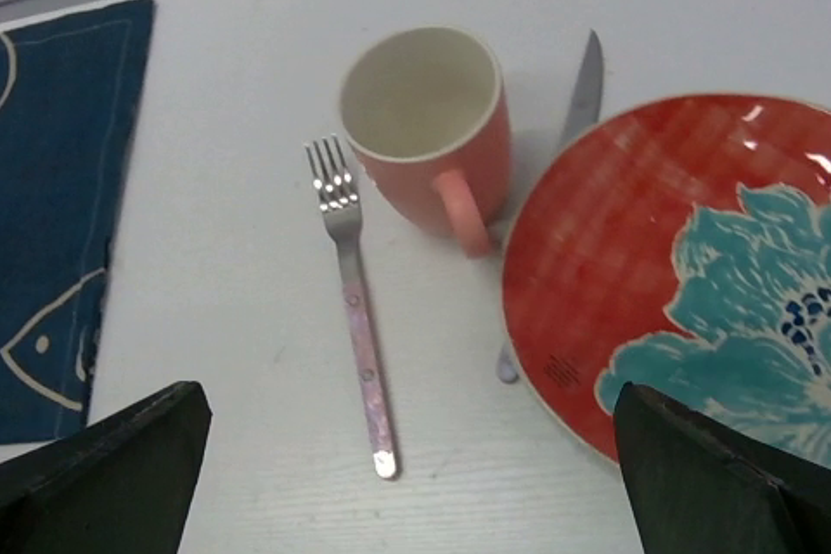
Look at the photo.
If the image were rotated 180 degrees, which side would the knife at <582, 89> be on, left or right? left
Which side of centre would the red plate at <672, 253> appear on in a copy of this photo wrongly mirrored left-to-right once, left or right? left
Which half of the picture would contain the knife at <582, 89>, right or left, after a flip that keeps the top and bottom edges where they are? left
